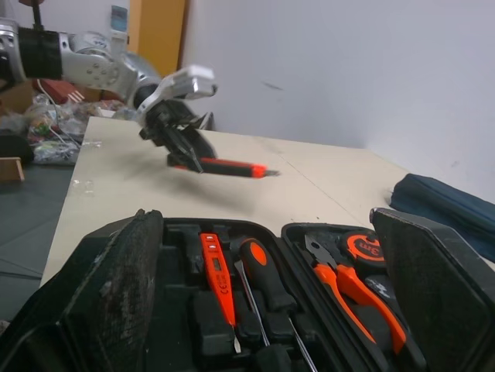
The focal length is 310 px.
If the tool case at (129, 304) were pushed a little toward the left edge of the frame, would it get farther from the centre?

yes

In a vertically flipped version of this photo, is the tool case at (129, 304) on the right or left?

left

